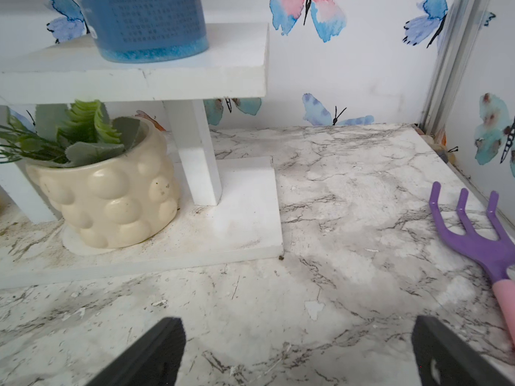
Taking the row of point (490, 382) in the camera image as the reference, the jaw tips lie above it.
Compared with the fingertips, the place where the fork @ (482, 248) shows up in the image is higher.
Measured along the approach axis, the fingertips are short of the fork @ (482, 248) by 13 centimeters.
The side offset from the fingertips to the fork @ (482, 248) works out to 18 centimeters to the right.
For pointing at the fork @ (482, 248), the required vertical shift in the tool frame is down.
